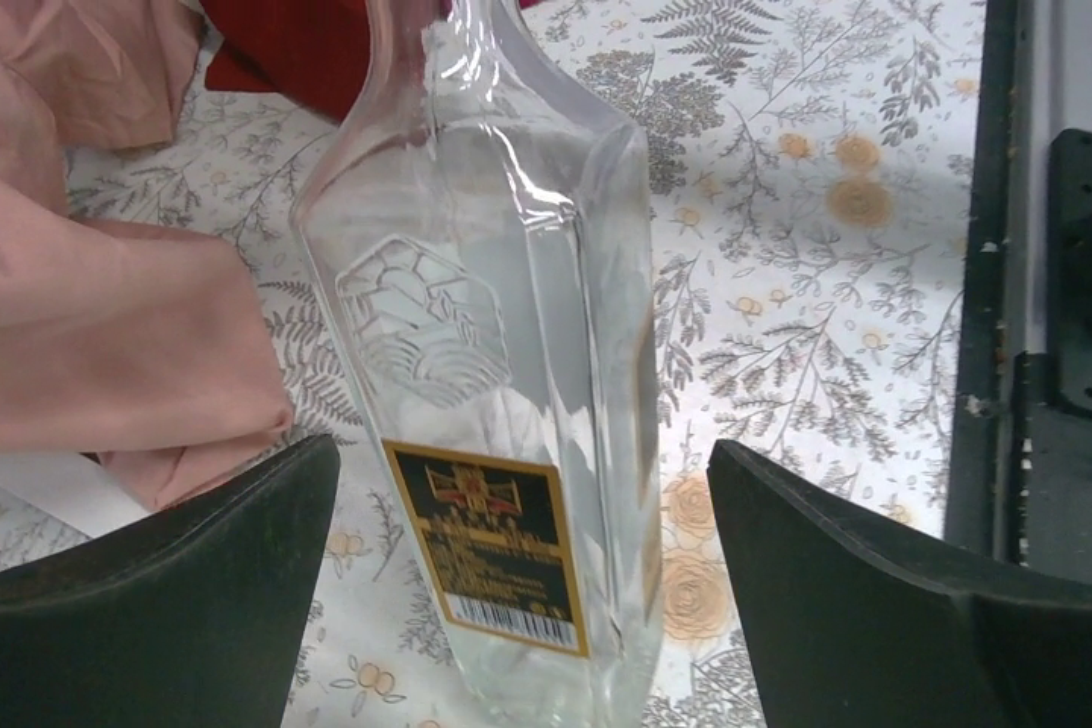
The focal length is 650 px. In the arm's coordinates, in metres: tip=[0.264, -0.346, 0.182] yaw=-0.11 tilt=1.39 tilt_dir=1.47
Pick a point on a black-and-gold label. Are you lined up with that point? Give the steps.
Black-and-gold label: at (486, 501)
Where the gripper would land, going straight down: (526, 453)
Gap right in the picture ≈ -0.009 m
Gap up in the picture ≈ -0.009 m
Picture right, in the arm's axes = (cos(yaw), sin(yaw)) = (cos(-0.11), sin(-0.11)) = (0.994, -0.110)
Picture up, in the arm's axes = (-sin(yaw), cos(yaw)) = (0.110, 0.994)
Move = gap right × picture right + gap up × picture up = -0.009 × (0.994, -0.110) + (-0.009) × (0.110, 0.994) = (-0.010, -0.008) m
Goal = tip + move = (0.264, -0.346) + (-0.010, -0.008) = (0.254, -0.354) m
Length of the move = √((-0.010)² + (-0.008)²) = 0.013 m
Lined up (within 0.02 m)? 0.013 < 0.02, so yes
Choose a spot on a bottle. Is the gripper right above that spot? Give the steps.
Bottle: at (472, 211)
Where the gripper would land, going straight down: (526, 453)
Gap right in the picture ≈ -0.009 m
Gap up in the picture ≈ 0.025 m
Picture right, in the arm's axes = (cos(yaw), sin(yaw)) = (cos(-0.11), sin(-0.11)) = (0.994, -0.110)
Picture up, in the arm's axes = (-sin(yaw), cos(yaw)) = (0.110, 0.994)
Move = gap right × picture right + gap up × picture up = -0.009 × (0.994, -0.110) + 0.025 × (0.110, 0.994) = (-0.006, 0.026) m
Goal = tip + move = (0.264, -0.346) + (-0.006, 0.026) = (0.258, -0.320) m
Length of the move = √((-0.006)² + 0.026²) = 0.027 m
Lined up (within 0.02 m)? 0.027 ≥ 0.02, so no
